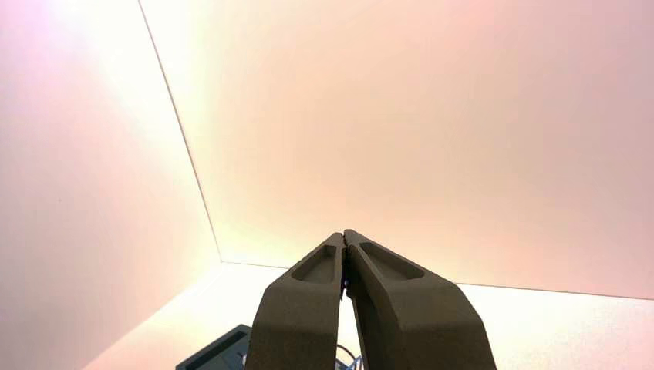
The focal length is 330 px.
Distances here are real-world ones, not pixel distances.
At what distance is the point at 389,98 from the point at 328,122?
0.142m

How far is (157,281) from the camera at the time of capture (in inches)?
32.75

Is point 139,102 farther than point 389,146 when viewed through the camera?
Yes

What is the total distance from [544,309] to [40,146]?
986mm

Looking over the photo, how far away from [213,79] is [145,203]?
35.4 cm

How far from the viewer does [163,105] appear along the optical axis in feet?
2.882

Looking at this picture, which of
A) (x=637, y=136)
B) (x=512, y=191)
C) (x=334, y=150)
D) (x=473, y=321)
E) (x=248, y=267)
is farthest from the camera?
(x=248, y=267)

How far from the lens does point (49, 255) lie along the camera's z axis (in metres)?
0.636

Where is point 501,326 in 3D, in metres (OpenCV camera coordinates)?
(0.299, 0.244, 0.553)

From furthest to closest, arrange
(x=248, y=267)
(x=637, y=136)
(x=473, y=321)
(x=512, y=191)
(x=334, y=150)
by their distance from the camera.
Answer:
(x=248, y=267), (x=334, y=150), (x=512, y=191), (x=637, y=136), (x=473, y=321)

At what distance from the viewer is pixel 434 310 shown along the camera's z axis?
7.3 cm

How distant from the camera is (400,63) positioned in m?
0.592

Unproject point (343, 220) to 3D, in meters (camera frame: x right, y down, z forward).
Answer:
(0.042, 0.088, 0.764)

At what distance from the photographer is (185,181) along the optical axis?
931 mm

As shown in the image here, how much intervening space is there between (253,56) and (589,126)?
2.110 ft

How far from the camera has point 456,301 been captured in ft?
0.249

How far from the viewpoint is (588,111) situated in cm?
49.1

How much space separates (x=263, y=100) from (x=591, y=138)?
0.622 meters

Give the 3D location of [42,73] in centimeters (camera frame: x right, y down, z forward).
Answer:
(-56.1, -21.8, 64.6)

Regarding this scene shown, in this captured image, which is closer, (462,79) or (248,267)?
(462,79)

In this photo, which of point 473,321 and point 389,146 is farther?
point 389,146

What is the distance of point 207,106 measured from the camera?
84.7cm

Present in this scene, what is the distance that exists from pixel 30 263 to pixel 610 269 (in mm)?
1035
